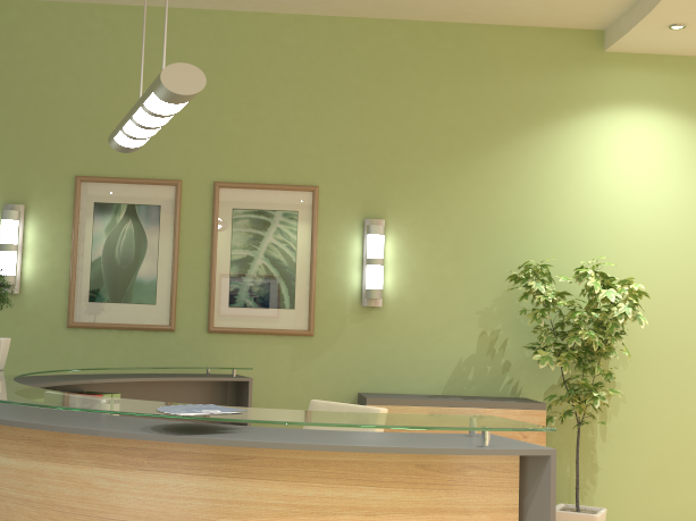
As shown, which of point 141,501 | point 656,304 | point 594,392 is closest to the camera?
point 141,501

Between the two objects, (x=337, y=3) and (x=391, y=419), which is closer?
(x=391, y=419)

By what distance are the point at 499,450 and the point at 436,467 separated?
185mm

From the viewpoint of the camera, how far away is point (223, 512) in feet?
9.62

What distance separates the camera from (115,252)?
655 cm

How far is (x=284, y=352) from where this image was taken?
6.63 m

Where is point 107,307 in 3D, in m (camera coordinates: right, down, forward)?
(-1.57, 0.30, 6.52)

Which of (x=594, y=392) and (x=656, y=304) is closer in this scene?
(x=594, y=392)

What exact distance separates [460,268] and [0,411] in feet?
12.8

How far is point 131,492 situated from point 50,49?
4.35 metres

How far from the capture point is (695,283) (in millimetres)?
6947

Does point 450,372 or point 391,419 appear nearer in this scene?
point 391,419

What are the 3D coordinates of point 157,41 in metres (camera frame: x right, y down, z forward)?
(-1.28, -1.47, 6.66)

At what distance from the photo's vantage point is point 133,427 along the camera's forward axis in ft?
10.1

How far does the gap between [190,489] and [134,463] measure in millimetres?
197

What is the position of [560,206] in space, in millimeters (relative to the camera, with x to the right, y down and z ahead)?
(1436, -371, 6881)

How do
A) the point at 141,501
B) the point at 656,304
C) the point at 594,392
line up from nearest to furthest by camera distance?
the point at 141,501 < the point at 594,392 < the point at 656,304

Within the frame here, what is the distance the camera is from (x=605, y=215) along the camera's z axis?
272 inches

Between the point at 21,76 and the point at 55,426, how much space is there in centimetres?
411

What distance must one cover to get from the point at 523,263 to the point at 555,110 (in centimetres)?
117

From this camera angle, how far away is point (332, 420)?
9.63 feet

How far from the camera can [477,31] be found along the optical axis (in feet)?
22.6

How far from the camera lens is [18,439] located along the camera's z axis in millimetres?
3237
